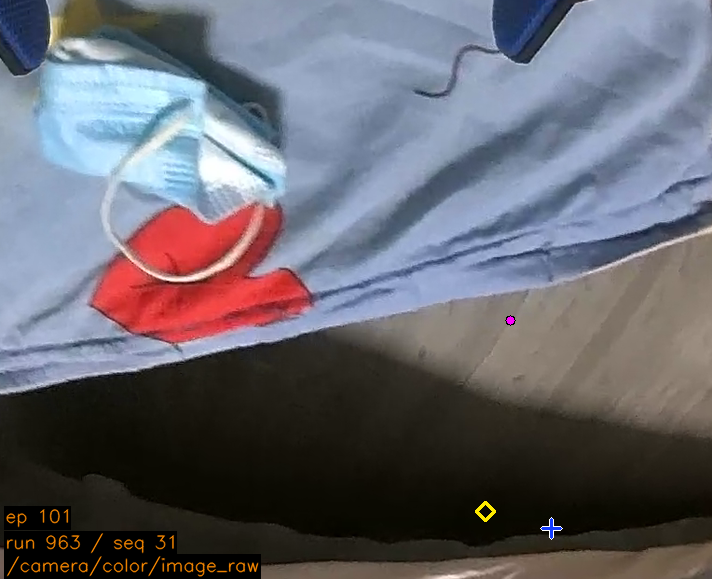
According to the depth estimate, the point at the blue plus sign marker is 846 mm from the camera.
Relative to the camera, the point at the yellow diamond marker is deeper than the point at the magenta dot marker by 204 mm.
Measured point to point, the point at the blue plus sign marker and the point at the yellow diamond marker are 162 mm apart.
